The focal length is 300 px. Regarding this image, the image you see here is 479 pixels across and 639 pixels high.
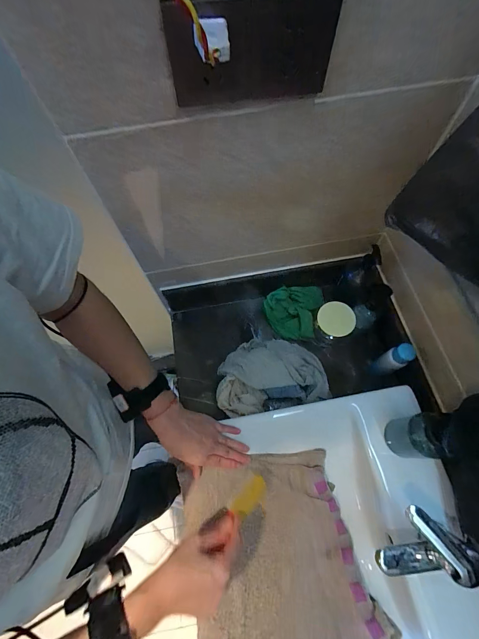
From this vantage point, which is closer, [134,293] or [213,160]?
[213,160]

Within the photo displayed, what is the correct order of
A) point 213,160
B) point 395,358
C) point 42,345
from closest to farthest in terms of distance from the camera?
1. point 42,345
2. point 213,160
3. point 395,358

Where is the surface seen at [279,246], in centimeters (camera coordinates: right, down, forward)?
(8.7, -16.0, 65.1)

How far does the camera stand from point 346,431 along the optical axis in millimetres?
568

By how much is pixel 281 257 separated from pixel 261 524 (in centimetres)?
53.2

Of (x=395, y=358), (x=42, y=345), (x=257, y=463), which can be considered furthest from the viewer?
(x=395, y=358)

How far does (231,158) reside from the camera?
43.2 cm

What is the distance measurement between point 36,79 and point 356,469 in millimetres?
724

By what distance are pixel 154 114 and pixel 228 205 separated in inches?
7.06

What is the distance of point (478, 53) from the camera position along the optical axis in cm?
40.8

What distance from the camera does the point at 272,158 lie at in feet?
1.477

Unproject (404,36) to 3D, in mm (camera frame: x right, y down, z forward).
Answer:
(203, -347, 367)

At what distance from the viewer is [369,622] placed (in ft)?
1.560

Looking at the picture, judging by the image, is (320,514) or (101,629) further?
(320,514)

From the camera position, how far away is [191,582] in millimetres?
358

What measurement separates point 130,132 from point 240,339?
0.499m

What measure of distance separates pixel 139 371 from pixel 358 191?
1.621ft

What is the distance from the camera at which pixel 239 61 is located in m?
0.309

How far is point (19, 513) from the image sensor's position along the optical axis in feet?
0.695

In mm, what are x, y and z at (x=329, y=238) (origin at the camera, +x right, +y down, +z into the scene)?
(198, -179, 658)

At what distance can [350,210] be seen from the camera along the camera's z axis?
596 millimetres

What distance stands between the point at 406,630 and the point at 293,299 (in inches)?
25.12
